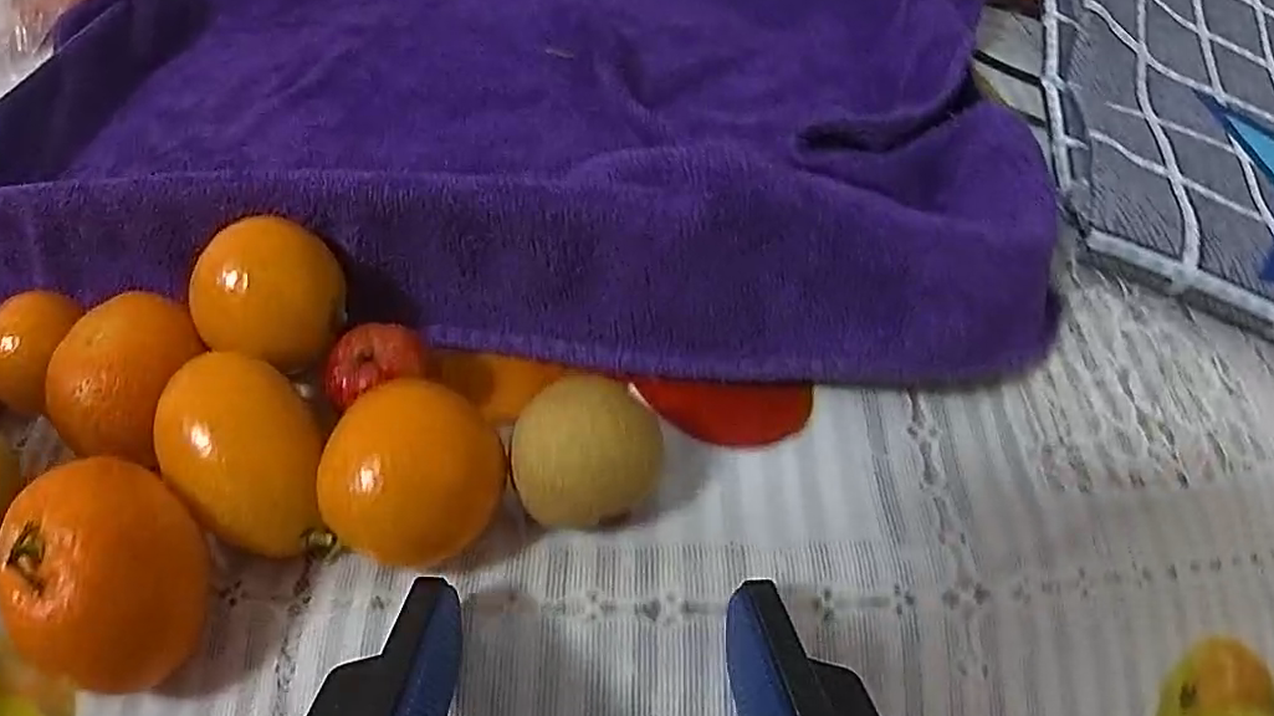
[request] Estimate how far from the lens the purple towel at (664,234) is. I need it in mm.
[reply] 137
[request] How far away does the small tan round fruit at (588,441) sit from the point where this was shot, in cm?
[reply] 12.7
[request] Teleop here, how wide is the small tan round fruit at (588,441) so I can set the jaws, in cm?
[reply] 2.6
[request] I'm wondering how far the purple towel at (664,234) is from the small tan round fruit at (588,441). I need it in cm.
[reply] 4.1
